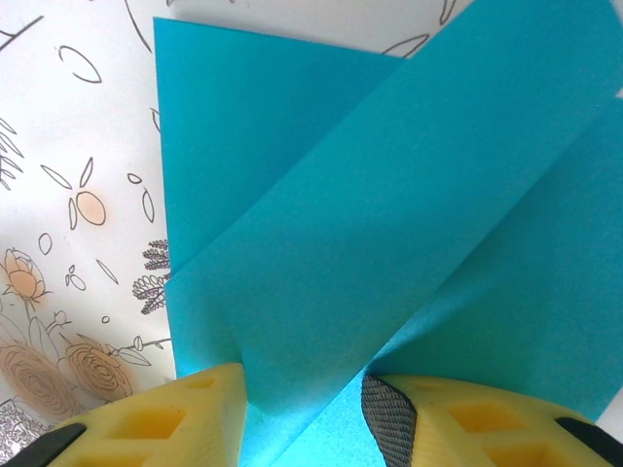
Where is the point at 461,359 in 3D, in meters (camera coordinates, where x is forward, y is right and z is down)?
(0.076, 0.030, 0.026)

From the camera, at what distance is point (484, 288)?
6.8 centimetres

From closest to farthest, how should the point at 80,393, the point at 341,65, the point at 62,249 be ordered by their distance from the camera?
the point at 341,65 < the point at 62,249 < the point at 80,393

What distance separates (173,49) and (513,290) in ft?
0.25

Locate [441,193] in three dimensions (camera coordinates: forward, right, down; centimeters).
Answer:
(6.3, 2.1, -0.7)

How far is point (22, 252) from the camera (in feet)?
0.37

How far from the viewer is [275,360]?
0.09 meters

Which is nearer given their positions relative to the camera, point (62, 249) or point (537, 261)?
point (537, 261)

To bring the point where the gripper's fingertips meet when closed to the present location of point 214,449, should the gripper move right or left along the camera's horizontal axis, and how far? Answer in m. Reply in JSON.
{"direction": "left", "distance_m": 0.018}

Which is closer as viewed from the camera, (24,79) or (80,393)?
(24,79)

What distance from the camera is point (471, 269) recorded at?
6.8 cm

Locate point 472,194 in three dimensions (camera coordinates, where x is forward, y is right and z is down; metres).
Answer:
(0.061, 0.026, -0.006)

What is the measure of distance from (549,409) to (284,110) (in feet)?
0.23

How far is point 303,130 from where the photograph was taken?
0.07 m

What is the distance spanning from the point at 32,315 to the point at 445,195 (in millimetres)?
137

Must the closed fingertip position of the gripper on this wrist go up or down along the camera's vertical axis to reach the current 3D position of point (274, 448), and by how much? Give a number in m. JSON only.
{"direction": "down", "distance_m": 0.022}

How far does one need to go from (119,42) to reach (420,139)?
0.196 ft

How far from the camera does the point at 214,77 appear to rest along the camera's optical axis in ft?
0.22

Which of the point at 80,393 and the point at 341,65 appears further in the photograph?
the point at 80,393

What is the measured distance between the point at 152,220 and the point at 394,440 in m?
0.07

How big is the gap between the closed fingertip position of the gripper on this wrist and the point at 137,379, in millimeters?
66

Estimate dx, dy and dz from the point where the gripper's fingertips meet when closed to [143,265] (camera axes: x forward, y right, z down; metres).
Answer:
(0.004, -0.045, -0.027)

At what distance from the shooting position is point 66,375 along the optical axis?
5.35 inches

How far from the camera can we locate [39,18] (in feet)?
0.25

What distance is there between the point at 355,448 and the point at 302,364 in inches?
1.24

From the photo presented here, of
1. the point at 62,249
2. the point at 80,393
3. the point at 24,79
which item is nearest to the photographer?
the point at 24,79

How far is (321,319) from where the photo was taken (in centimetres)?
7.9
